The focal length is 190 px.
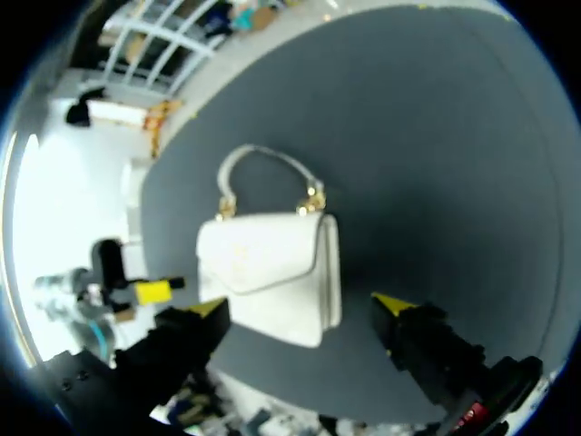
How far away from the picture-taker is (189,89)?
1931mm

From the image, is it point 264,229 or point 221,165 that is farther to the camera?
point 221,165

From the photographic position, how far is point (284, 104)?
242 millimetres

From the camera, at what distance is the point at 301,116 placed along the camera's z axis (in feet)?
0.75

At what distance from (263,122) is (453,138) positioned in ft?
0.84

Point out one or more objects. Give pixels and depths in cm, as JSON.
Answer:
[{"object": "bag", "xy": [269, 272], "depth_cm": 19.2}]

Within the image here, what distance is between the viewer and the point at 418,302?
0.16 meters

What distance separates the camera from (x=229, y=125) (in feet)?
1.00

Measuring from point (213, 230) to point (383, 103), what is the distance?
26.8 centimetres

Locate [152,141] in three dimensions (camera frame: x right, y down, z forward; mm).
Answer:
(-2253, -1295, 2115)

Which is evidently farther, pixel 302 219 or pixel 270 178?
pixel 270 178

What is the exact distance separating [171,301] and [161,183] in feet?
1.24

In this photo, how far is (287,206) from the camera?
0.797ft

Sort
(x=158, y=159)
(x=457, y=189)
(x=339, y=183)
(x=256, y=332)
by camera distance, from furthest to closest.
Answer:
(x=158, y=159), (x=256, y=332), (x=339, y=183), (x=457, y=189)

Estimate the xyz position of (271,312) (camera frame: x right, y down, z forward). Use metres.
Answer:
(-0.029, 0.092, 0.191)

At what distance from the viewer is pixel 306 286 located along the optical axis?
6.72 inches

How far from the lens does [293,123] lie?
23.5 cm

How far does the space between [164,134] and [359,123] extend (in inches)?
125.62
